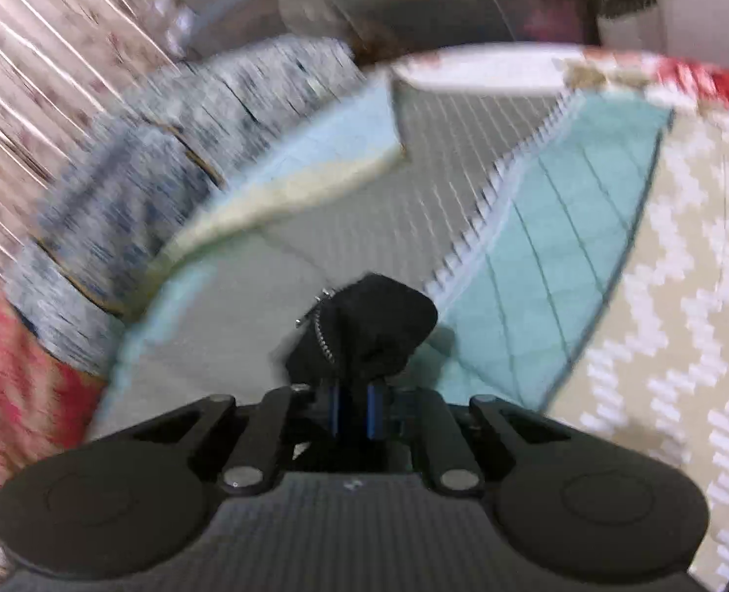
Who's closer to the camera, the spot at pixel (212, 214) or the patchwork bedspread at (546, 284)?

the patchwork bedspread at (546, 284)

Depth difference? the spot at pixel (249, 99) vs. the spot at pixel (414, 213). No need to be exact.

131 millimeters

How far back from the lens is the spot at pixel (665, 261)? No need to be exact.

136 millimeters

